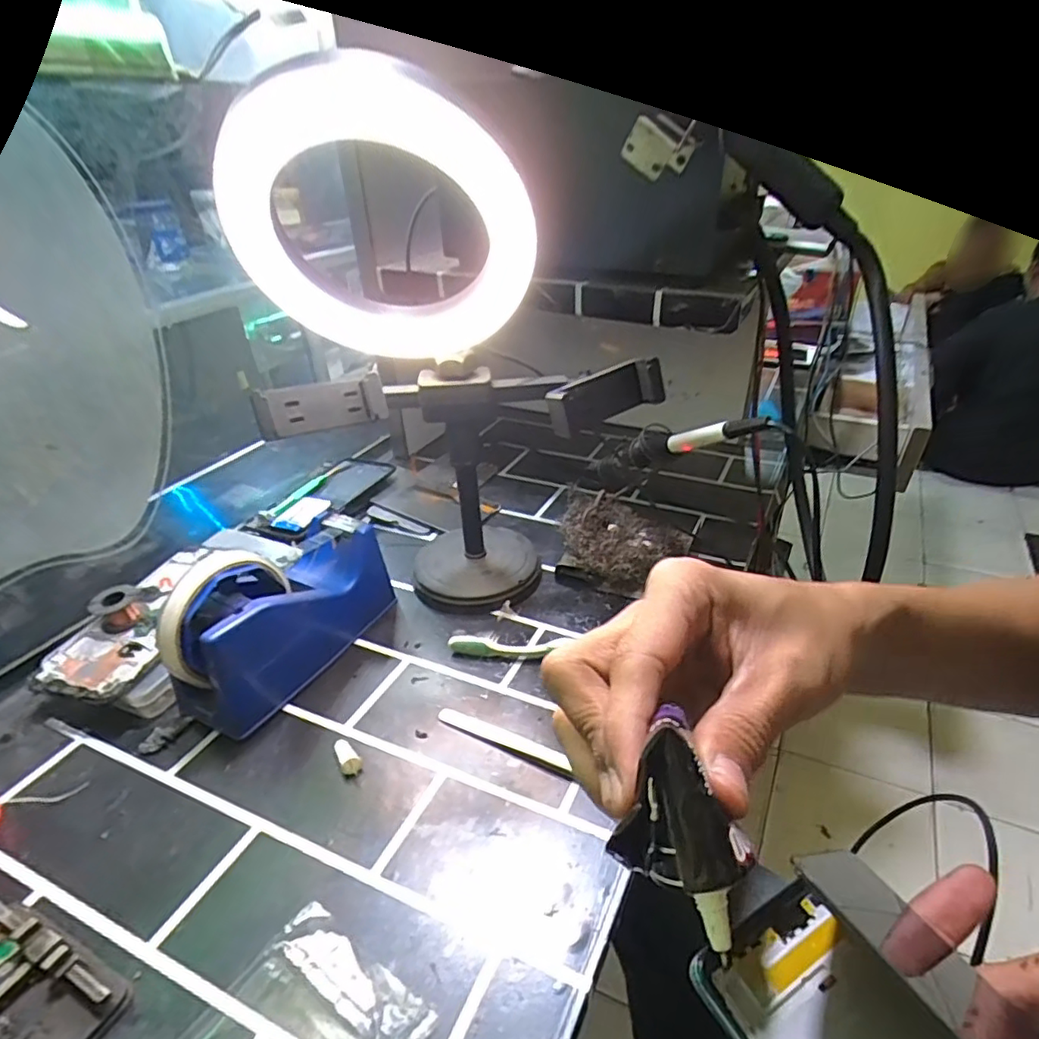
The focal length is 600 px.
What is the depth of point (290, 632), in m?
0.377
